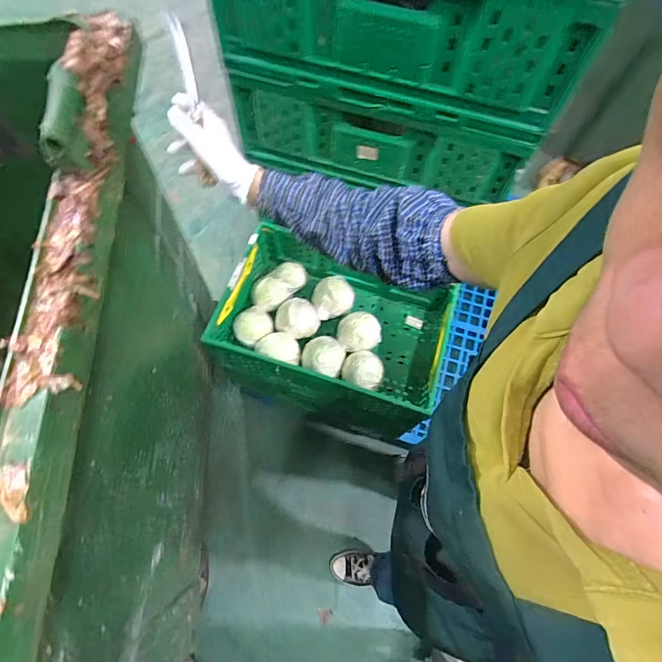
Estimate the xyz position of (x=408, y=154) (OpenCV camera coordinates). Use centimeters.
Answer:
(15.8, -36.0, 79.1)

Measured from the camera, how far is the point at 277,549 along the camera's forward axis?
1328 millimetres

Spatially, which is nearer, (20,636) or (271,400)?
(20,636)

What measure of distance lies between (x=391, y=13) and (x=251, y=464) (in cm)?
131.6

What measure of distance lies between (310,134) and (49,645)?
2.965 ft

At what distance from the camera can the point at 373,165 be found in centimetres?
84.5

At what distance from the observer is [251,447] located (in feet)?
4.613

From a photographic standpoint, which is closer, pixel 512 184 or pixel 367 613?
pixel 512 184

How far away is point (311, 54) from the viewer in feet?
2.232

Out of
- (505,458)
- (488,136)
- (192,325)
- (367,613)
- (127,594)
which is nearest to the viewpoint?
(505,458)

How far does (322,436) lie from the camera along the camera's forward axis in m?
1.469

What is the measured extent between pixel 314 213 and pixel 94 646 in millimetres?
639

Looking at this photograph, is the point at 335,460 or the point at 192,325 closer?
the point at 192,325

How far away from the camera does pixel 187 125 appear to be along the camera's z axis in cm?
53.7

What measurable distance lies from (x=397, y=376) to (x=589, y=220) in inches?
38.04

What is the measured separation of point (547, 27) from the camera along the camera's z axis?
20.54 inches

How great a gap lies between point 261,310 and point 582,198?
0.995 m

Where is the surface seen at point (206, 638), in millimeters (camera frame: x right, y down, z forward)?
(-382, 940, 1188)

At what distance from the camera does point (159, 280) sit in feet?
3.342

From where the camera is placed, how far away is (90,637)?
0.503 metres

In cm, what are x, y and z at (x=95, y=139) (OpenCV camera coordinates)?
(-31.1, -25.4, 51.3)

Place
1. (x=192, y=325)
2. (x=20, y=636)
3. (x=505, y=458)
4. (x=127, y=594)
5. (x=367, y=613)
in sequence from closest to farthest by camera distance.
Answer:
1. (x=505, y=458)
2. (x=20, y=636)
3. (x=127, y=594)
4. (x=192, y=325)
5. (x=367, y=613)
